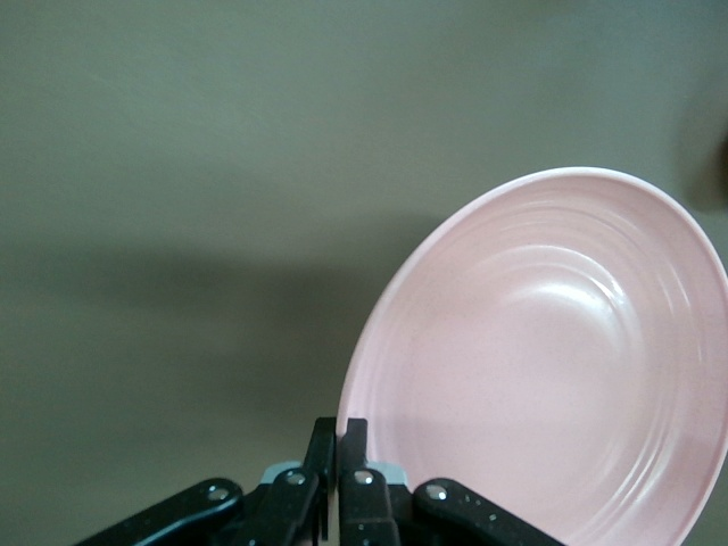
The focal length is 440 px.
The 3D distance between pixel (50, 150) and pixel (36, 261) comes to 60 millimetres.
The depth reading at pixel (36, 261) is 240 millimetres.
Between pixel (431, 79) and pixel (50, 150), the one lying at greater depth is pixel (431, 79).
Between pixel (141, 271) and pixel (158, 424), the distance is 100 millimetres.
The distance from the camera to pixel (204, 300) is 274 millimetres.
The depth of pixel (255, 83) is 259 millimetres.
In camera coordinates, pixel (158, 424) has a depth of 280 millimetres.
